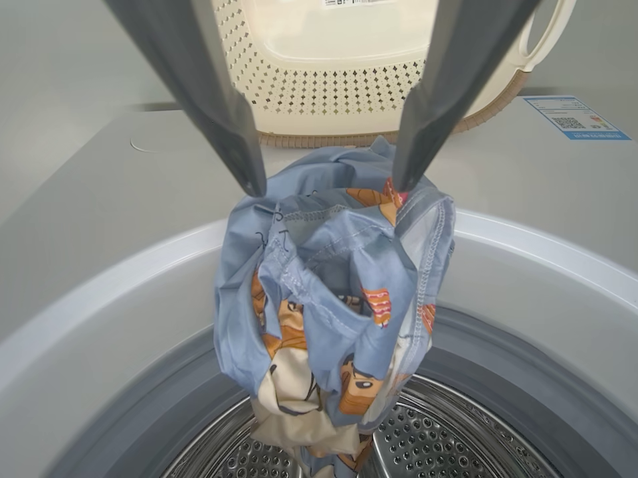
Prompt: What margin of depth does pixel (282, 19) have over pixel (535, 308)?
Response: 14.4 centimeters

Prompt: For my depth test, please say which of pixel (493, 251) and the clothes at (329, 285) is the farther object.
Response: Pixel (493, 251)

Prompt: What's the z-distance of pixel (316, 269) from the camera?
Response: 15.8 centimeters

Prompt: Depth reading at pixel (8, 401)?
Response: 18.1 centimeters

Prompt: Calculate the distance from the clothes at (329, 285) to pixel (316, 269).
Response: 0.9 centimeters

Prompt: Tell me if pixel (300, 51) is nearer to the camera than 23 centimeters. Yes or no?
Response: No

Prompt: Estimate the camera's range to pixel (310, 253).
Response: 15.9 centimeters

